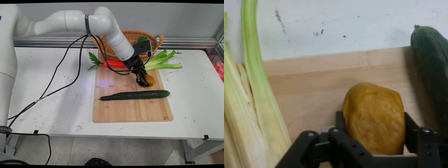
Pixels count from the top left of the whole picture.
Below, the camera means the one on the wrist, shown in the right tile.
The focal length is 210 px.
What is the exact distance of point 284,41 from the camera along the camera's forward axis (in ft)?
0.85

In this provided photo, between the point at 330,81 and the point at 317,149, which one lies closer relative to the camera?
the point at 317,149

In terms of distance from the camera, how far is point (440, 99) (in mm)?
187

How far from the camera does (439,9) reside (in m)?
0.27

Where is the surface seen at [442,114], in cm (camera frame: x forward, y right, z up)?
(18.6, 9.3, -2.7)

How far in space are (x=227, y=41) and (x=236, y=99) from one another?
0.10m

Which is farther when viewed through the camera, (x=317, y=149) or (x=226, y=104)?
(x=226, y=104)

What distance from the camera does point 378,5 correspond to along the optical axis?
0.900 feet

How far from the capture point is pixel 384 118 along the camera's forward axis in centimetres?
14.9

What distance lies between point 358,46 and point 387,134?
0.450 feet

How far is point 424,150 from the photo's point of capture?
10.7 cm

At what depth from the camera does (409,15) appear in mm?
269

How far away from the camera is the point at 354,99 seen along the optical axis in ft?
0.53

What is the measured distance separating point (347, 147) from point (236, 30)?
0.723 ft

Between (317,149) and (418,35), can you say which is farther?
(418,35)

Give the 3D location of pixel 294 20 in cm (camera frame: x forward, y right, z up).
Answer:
(26.9, -5.3, 8.1)

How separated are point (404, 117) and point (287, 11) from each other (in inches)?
7.87
